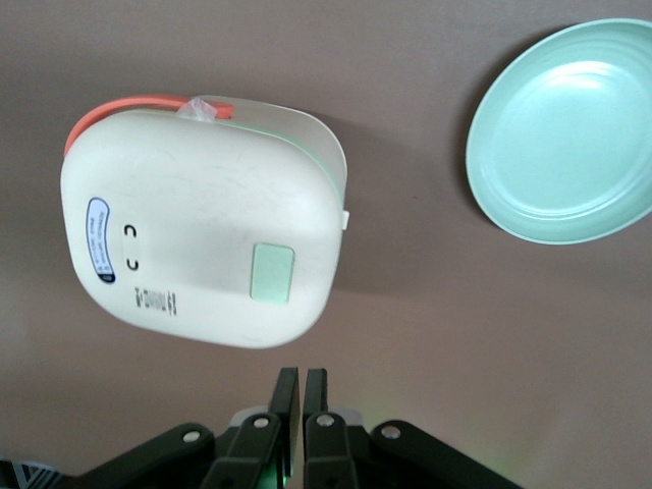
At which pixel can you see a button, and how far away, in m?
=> column 273, row 273, 0.255 metres
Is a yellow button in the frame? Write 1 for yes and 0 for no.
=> 0
